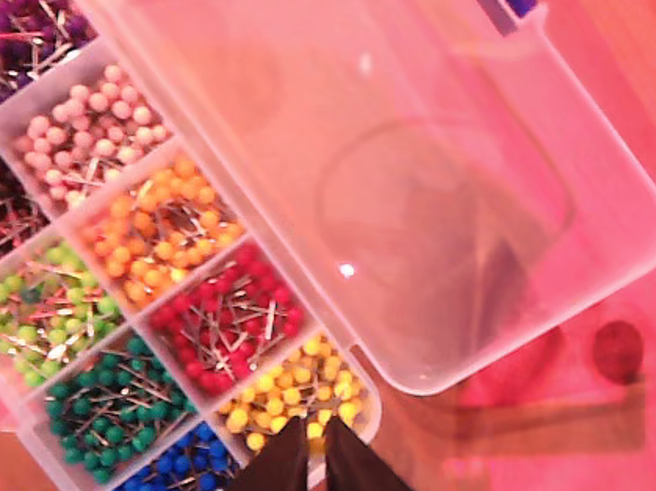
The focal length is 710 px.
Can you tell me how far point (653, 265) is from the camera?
175 millimetres

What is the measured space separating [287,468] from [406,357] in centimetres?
6.2

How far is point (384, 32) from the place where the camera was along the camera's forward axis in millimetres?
172

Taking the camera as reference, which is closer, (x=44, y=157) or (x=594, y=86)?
(x=44, y=157)

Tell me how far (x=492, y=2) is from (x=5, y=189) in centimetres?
10.8

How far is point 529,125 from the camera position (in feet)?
0.570

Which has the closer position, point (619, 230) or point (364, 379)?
point (364, 379)

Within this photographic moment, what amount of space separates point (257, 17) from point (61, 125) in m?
0.051

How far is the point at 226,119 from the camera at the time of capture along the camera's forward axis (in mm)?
163

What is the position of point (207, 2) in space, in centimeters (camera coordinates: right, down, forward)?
(-2.8, -5.6, 16.8)

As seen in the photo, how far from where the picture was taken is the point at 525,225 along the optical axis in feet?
0.564

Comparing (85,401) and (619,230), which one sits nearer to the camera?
(85,401)

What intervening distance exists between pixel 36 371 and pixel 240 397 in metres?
0.044

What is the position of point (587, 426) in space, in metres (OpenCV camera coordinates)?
(0.062, 0.044, 0.171)

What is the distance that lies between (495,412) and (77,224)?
10.5cm

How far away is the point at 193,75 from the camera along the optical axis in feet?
0.541

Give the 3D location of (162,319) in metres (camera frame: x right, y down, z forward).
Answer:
(-0.036, 0.016, 0.152)

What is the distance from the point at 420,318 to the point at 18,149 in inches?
3.84

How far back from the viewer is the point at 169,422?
0.500 feet

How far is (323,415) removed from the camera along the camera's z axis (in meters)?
0.155

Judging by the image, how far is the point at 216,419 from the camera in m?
0.150
